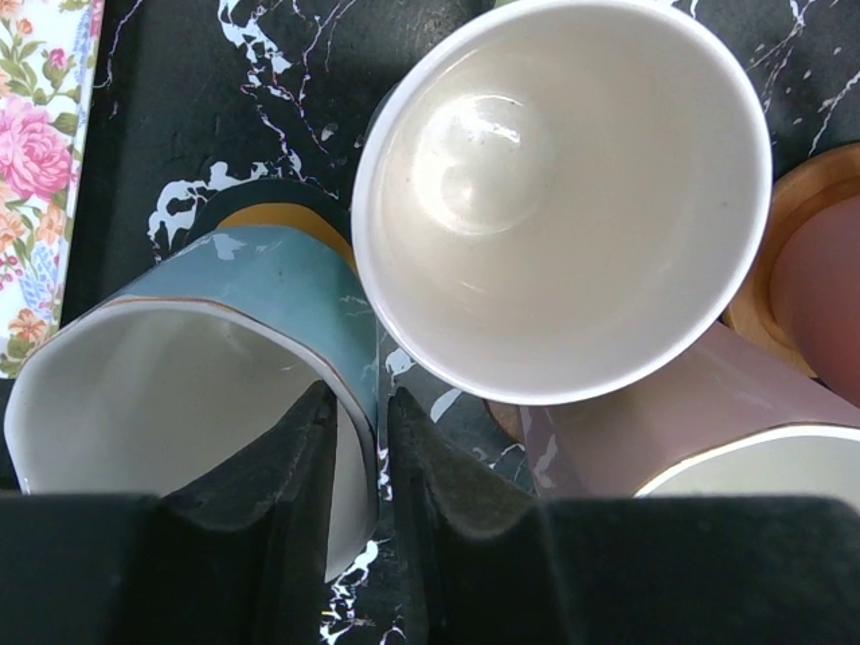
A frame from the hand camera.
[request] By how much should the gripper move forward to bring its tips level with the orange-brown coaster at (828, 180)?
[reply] About 8.7 centimetres.
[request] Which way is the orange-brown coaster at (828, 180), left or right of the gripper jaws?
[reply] For the orange-brown coaster at (828, 180), it's right.
